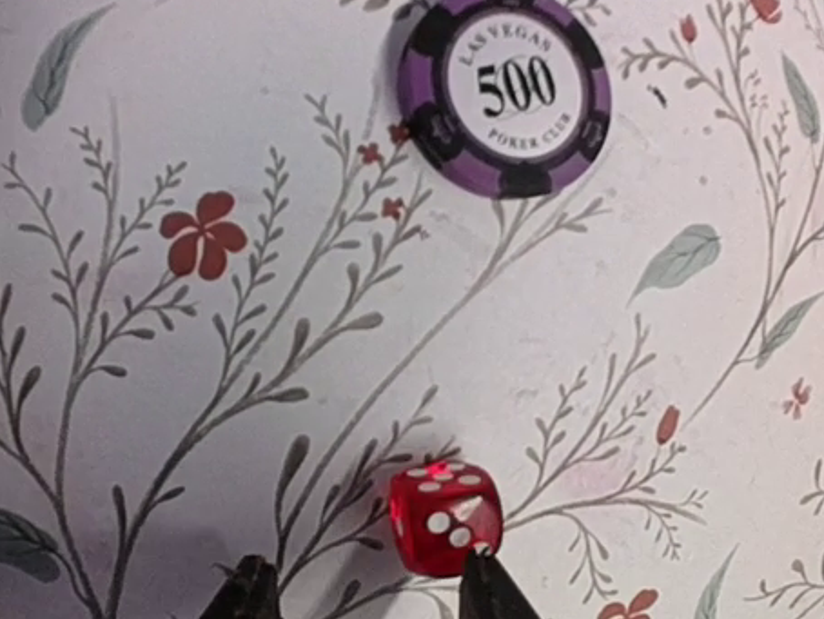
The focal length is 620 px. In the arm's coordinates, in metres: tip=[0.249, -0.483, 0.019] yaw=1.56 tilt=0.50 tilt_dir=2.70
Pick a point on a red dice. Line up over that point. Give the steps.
Red dice: at (443, 503)
Spot straight below the gripper: (357, 554)
Error right in the image ≈ 0.010 m
Error up in the image ≈ 0.015 m
Image right, in the arm's axes = (cos(yaw), sin(yaw)) = (cos(1.56), sin(1.56)) = (0.011, 1.000)
Image up, in the arm's axes = (-sin(yaw), cos(yaw)) = (-1.000, 0.011)
Move = error right × image right + error up × image up = 0.010 × (0.011, 1.000) + 0.015 × (-1.000, 0.011) = (-0.015, 0.010) m
New position = tip + move = (0.249, -0.483) + (-0.015, 0.010) = (0.234, -0.473) m
Distance to move = √((-0.015)² + 0.010²) = 0.018 m
Lined up to begin with (within 0.02 m)? 0.018 < 0.02, so yes
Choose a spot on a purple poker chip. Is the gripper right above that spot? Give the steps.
Purple poker chip: at (505, 88)
Spot straight below the gripper: (357, 554)
Error right in the image ≈ 0.024 m
Error up in the image ≈ 0.083 m
Image right, in the arm's axes = (cos(yaw), sin(yaw)) = (cos(1.56), sin(1.56)) = (0.011, 1.000)
Image up, in the arm's axes = (-sin(yaw), cos(yaw)) = (-1.000, 0.011)
Move = error right × image right + error up × image up = 0.024 × (0.011, 1.000) + 0.083 × (-1.000, 0.011) = (-0.083, 0.025) m
New position = tip + move = (0.249, -0.483) + (-0.083, 0.025) = (0.166, -0.458) m
Distance to move = √((-0.083)² + 0.025²) = 0.087 m
Lined up (within 0.02 m)? 0.087 ≥ 0.02, so no
